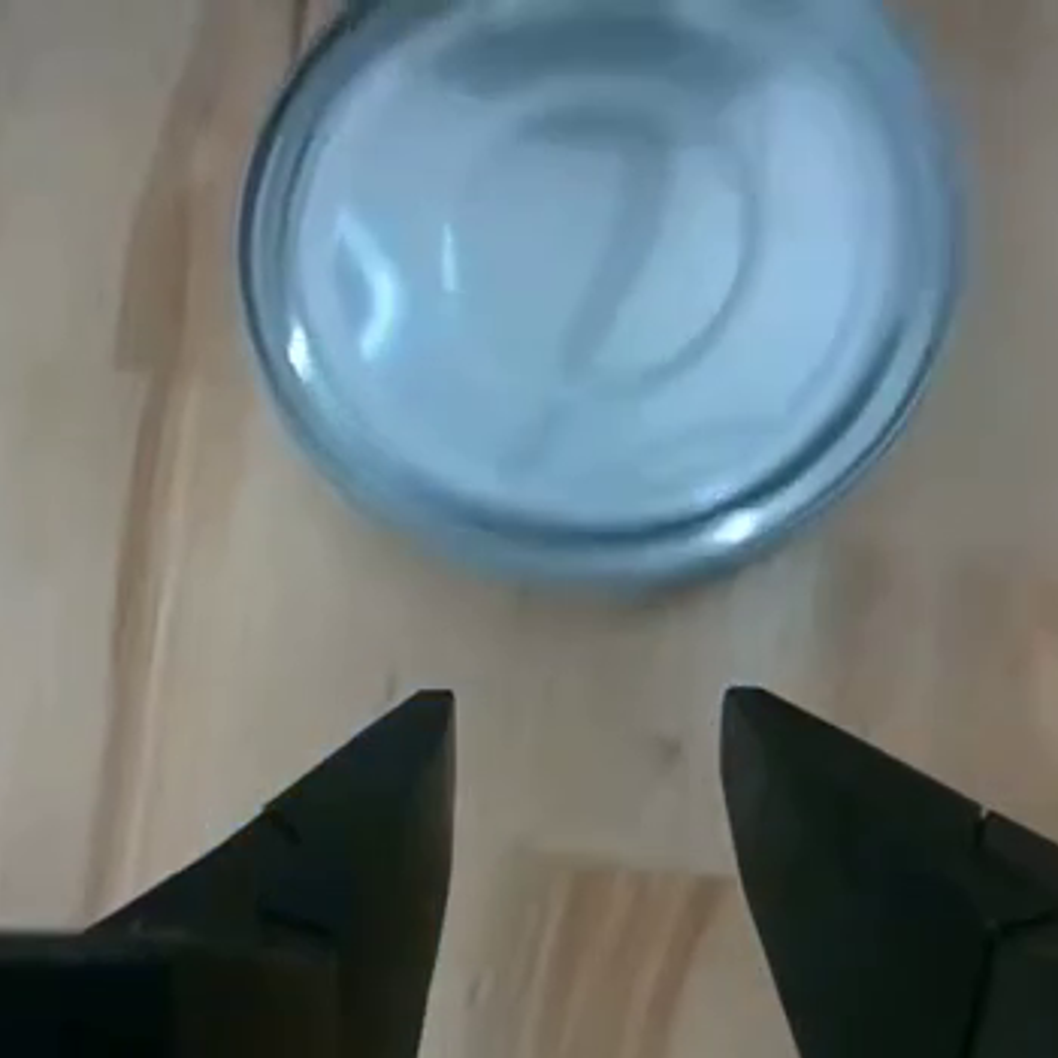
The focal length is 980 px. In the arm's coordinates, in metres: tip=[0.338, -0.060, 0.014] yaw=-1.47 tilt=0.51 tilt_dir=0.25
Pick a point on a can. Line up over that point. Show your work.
Can: at (593, 288)
Going straight down, the gripper lands at: (593, 722)
Gap right in the picture ≈ 0.000 m
Gap up in the picture ≈ 0.052 m
Picture right, in the arm's axes = (cos(yaw), sin(yaw)) = (cos(-1.47), sin(-1.47)) = (0.101, -0.995)
Picture up, in the arm's axes = (-sin(yaw), cos(yaw)) = (0.995, 0.101)
Move = gap right × picture right + gap up × picture up = 0.000 × (0.101, -0.995) + 0.052 × (0.995, 0.101) = (0.052, 0.005) m
Goal = tip + move = (0.338, -0.060) + (0.052, 0.005) = (0.390, -0.055) m
Distance to move = √(0.052² + 0.005²) = 0.052 m
Lined up before the move (within 0.02 m)? 0.052 ≥ 0.02, so no
